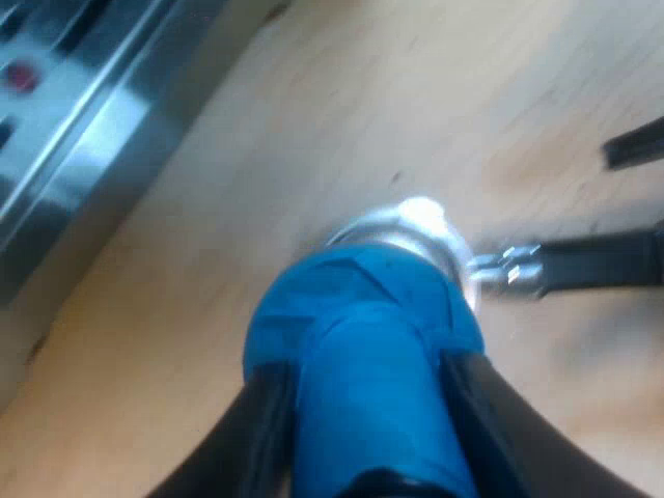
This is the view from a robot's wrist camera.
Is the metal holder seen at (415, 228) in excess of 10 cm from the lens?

yes

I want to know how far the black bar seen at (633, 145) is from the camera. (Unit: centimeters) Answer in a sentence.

The range from the camera to the black bar seen at (633, 145) is 19.7 cm.

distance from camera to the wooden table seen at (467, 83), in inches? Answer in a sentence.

The camera sees the wooden table seen at (467, 83) at a depth of 10.2 in.

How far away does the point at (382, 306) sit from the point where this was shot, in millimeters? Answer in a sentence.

In this image, the depth of the point at (382, 306) is roughly 117 mm.

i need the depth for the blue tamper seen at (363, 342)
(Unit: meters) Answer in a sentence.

Along the camera's viewing axis, the blue tamper seen at (363, 342) is 0.106 m out.

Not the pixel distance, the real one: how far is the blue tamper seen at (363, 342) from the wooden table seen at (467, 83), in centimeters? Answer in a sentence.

Taking depth into account, the blue tamper seen at (363, 342) and the wooden table seen at (467, 83) are 18.3 cm apart.

